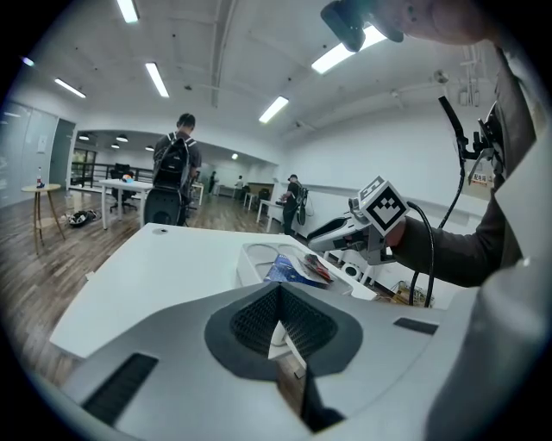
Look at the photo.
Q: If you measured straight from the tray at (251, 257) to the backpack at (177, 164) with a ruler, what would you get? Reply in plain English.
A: Roughly 4.1 feet.
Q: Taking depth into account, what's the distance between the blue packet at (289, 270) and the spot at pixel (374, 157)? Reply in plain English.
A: The distance is about 8.6 feet.
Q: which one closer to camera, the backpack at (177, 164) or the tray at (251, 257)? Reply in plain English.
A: The tray is closest.
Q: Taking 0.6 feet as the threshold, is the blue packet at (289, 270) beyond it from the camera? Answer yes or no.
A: yes
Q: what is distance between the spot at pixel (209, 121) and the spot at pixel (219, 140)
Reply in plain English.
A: About 2.3 feet apart.
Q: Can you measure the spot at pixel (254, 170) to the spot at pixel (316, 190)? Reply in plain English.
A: I get 11.3 feet.
